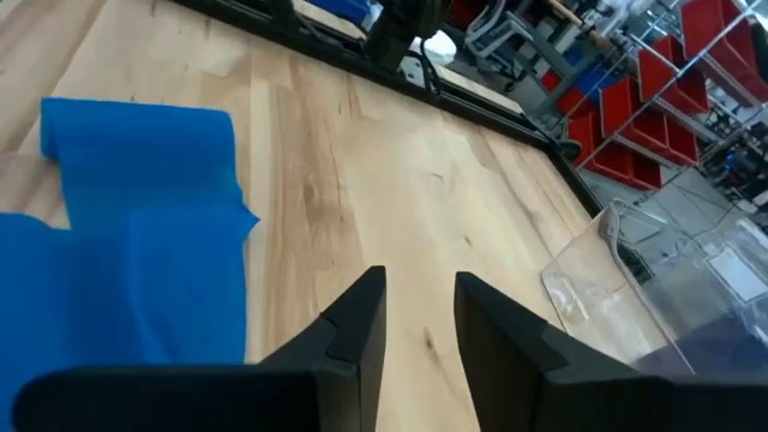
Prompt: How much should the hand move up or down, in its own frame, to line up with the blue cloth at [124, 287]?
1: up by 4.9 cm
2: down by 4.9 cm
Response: 2

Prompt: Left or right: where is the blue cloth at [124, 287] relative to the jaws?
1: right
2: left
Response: 2

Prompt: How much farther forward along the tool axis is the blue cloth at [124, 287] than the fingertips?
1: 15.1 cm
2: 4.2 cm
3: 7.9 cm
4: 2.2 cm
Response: 3

